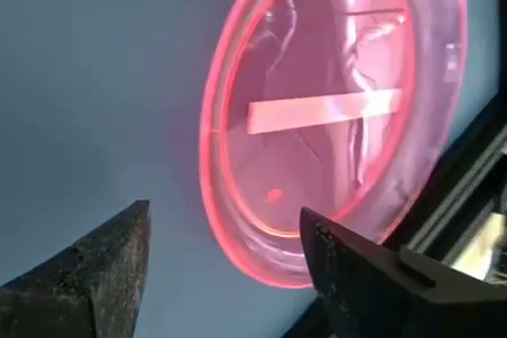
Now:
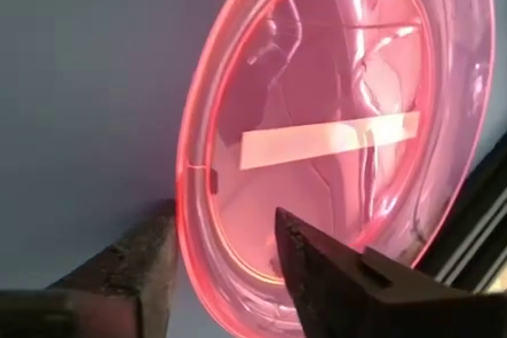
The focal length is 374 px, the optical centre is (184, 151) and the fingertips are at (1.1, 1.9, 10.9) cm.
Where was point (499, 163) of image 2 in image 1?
[477, 133]
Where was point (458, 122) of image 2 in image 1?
[435, 95]
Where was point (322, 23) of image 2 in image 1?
[314, 12]
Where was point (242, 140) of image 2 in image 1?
[249, 110]
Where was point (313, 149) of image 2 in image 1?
[312, 118]
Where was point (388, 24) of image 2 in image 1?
[378, 9]
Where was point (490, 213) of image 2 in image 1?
[468, 176]
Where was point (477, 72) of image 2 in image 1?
[451, 52]
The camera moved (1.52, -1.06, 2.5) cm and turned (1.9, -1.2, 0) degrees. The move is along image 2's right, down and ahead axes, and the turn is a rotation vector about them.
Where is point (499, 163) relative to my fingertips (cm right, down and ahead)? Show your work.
In image 1: (477, 133)
Lens distortion: small
Without the rotation = (477, 133) rotated by (-1.9, 1.2, 0) degrees = (490, 145)
Parallax in y = 145 - 163 = -18 px
Pixels from centre = 145 - 151 = -6 px
Depth = (focal length * move down - pixels from centre * move ahead) / parallax = (374 * (-1.06) - (-6) * 2.5) / (-18) = (-396.44 - (-15)) / (-18) = -381.44 / (-18) = 21.2 cm
Right of the camera ~ 18.1 cm
Down from the camera ~ 0.7 cm
Offset = (right, down, depth) - fingertips = (18.1, 0.7, 21.2) - (1.1, 1.9, 10.9) = (17.0, -1.2, 10.3) cm
Would the fingertips close on that exact spot? no
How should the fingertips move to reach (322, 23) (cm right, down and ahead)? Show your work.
In image 1: (314, 12)
Lens distortion: small
Without the rotation = (314, 12) rotated by (-1.9, 1.2, 0) degrees = (321, 25)
Parallax in y = 25 - 23 = 2 px, too small to triangulate
Depth ~ 11.6 cm
Right of the camera = (x - centre x) * depth / focal length = (322 - 184) * 11.6 / 374 = 4.3 cm
Down from the camera = (y - centre y) * depth / focal length = (23 - 151) * 11.6 / 374 = -4.0 cm
Offset = (right, down, depth) - fingertips = (4.3, -4.0, 11.6) - (1.1, 1.9, 10.9) = (3.2, -5.9, 0.7) cm
Would the fingertips close on that exact spot? no
